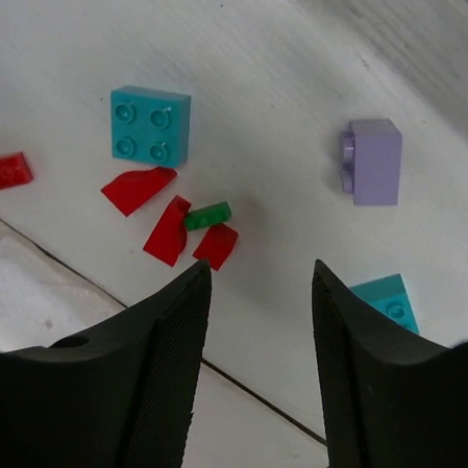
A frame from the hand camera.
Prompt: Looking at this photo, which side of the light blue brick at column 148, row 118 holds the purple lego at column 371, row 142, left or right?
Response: right

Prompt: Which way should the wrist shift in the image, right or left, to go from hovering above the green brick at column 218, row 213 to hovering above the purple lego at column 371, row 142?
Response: right

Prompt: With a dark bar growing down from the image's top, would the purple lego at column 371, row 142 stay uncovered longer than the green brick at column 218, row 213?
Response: no

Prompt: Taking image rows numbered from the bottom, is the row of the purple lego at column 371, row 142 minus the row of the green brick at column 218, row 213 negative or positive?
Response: positive

